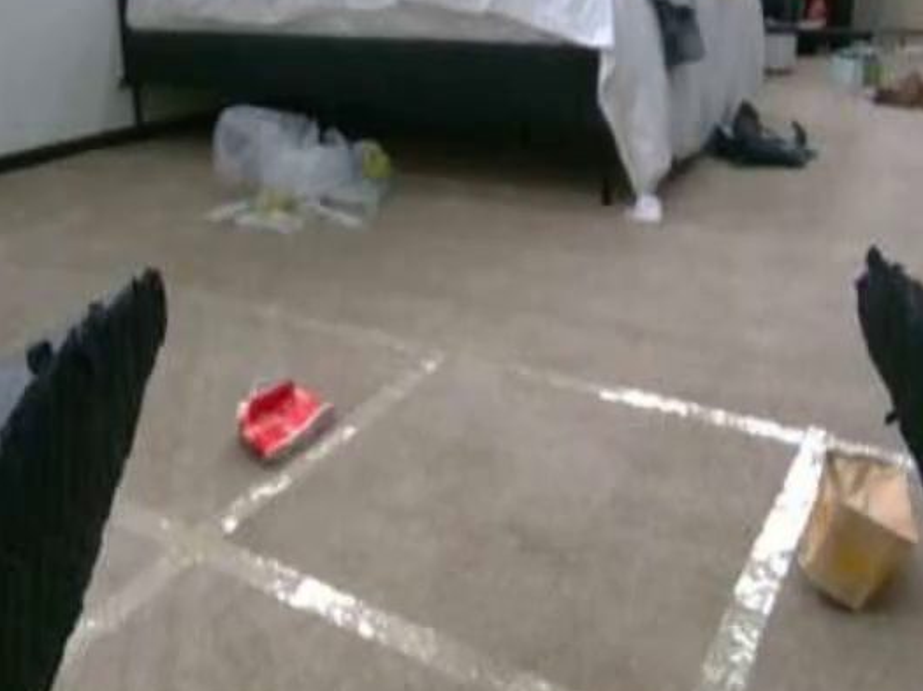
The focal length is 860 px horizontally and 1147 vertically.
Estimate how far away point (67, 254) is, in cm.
207.2
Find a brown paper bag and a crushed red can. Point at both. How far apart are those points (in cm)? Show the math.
Brown paper bag: at (860, 538), depth ≈ 90.2 cm
Crushed red can: at (285, 415), depth ≈ 124.8 cm
Difference in the image plane ≈ 67.6 cm
Depth difference = 124.8 − 90.2 = 34.6 cm
Total distance = √(difference in the image plane² + depth difference²) = √(67.6² + 34.6²) = 75.9 cm
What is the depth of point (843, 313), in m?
1.64
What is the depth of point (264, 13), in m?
2.88
